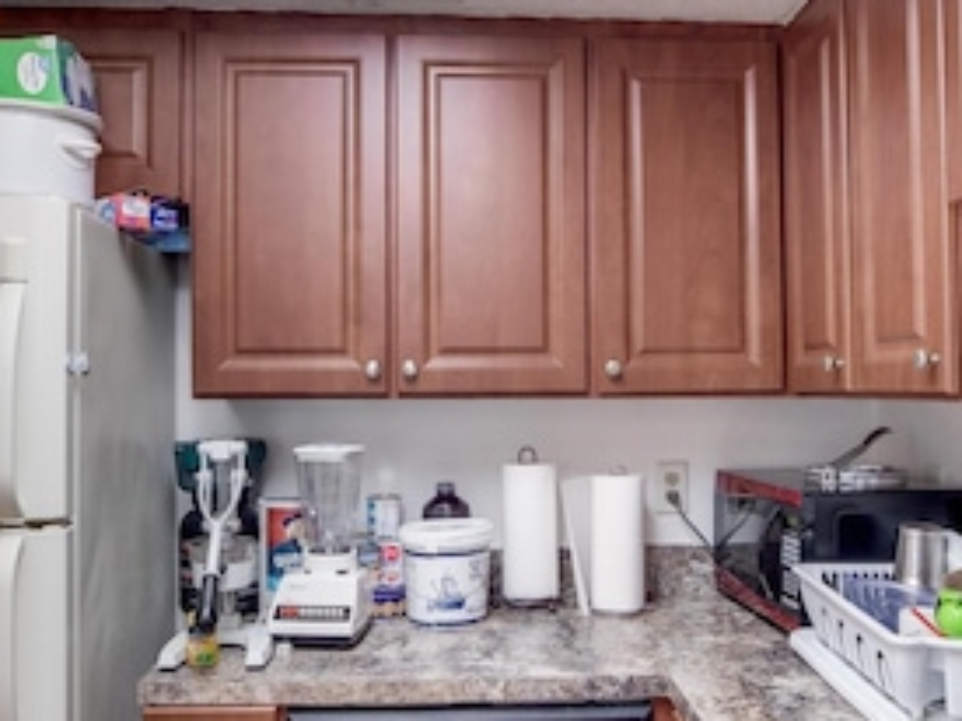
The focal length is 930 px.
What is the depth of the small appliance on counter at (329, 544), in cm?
177.0
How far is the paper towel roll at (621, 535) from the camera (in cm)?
199.8
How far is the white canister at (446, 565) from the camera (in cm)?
188.7
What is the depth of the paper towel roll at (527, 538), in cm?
203.7
